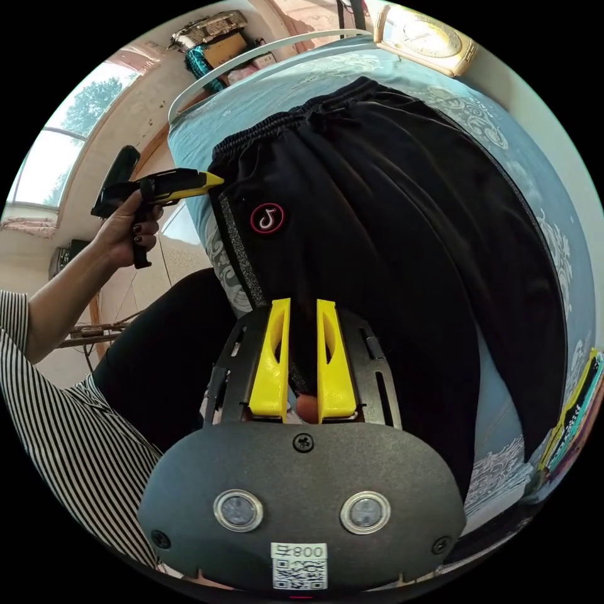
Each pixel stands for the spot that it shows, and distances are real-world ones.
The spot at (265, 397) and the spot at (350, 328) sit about 2.2 inches from each other.
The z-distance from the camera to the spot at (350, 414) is 2.4 inches.
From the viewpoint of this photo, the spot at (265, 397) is 2.5 inches away.
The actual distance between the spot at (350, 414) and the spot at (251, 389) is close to 1.6 inches.
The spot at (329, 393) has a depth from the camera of 2.6 inches.
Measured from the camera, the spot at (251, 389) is 2.6 inches away.
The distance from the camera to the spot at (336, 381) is 2.7 inches.
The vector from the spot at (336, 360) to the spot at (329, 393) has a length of 0.7 inches.
